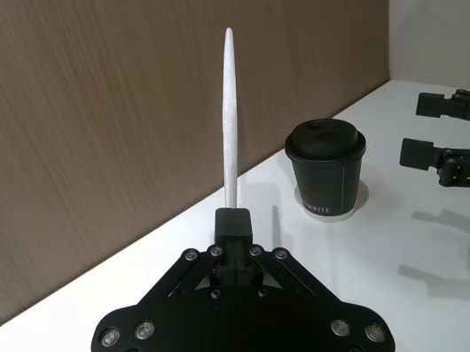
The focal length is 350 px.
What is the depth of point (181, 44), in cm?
43.5
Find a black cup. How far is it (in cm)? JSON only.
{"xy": [325, 149], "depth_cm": 37.0}
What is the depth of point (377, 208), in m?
0.43
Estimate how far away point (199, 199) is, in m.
0.52
